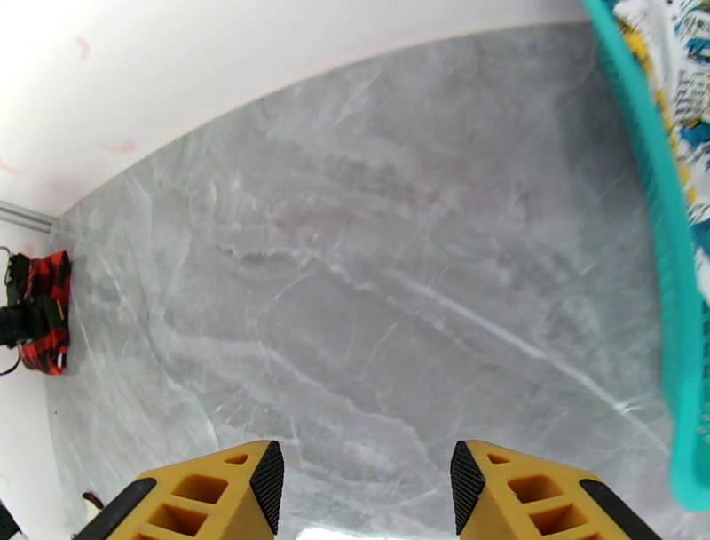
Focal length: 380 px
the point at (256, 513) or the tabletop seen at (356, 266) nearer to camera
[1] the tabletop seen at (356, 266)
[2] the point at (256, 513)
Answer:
[2] the point at (256, 513)
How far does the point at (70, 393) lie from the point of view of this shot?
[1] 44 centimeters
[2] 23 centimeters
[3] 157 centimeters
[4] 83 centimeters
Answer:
[1] 44 centimeters
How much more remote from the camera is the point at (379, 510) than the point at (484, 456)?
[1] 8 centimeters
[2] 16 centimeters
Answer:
[2] 16 centimeters
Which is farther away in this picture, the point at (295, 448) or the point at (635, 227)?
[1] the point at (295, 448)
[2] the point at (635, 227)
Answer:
[1] the point at (295, 448)
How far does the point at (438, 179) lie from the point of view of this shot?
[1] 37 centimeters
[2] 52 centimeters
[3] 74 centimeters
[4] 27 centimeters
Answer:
[4] 27 centimeters
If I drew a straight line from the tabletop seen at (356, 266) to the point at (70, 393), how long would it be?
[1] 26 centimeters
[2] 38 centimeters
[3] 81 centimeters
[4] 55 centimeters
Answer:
[4] 55 centimeters
